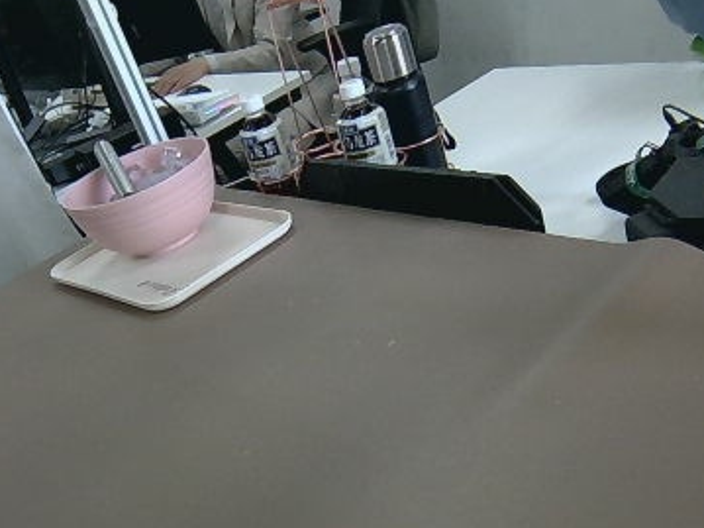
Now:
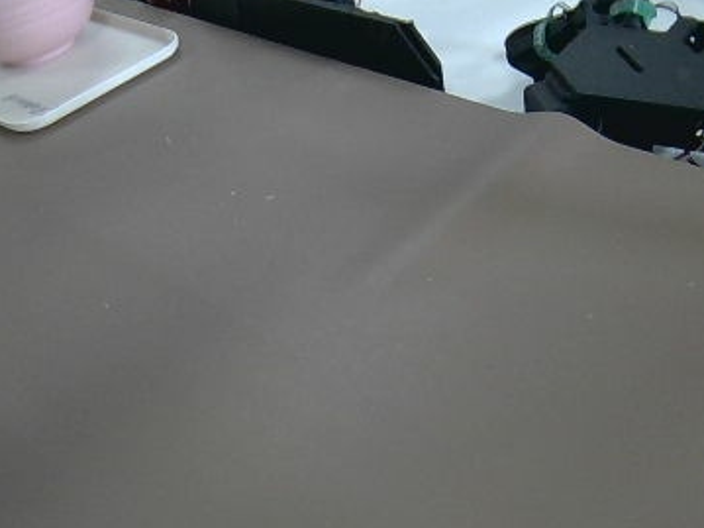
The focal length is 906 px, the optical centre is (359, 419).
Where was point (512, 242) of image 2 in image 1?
[635, 358]
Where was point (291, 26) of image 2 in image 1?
[394, 194]
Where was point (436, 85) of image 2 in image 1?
[538, 228]
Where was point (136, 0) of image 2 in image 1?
[249, 190]
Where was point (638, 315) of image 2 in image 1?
out of view
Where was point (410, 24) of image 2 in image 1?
[507, 177]
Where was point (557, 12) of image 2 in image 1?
[646, 152]
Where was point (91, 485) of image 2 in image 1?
out of view
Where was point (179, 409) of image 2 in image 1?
out of view
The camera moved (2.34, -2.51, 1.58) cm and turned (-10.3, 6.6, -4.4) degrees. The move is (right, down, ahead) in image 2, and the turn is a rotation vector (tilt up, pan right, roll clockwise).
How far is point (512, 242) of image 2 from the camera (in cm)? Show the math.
Same point in image 1: (635, 358)
Lens distortion: small
Corrected for the turn = (635, 358) rotated by (10.3, -6.6, 4.4) degrees = (540, 212)
Disparity in y = 212 - 242 = -30 px
Pixels from centre = 212 - 419 = -207 px
Depth = (focal length · move down - pixels from centre · move ahead) / disparity = (906 · (-2.51) - (-207) · 1.58) / (-30) = (-2274.06 - (-327.06)) / (-30) = -1947 / (-30) = 64.9 cm
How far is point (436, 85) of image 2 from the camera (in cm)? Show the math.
Same point in image 1: (538, 228)
Lens distortion: small
Corrected for the turn = (538, 228) rotated by (10.3, -6.6, 4.4) degrees = (459, 65)
Disparity in x = 459 - 436 = 23 px
Pixels from centre = 459 - 359 = 100 px
Depth = (focal length · move right - pixels from centre · move ahead) / disparity = (906 · 2.34 - 100 · 1.58) / 23 = (2120.04 - 158) / 23 = 1962.04 / 23 = 85.3 cm
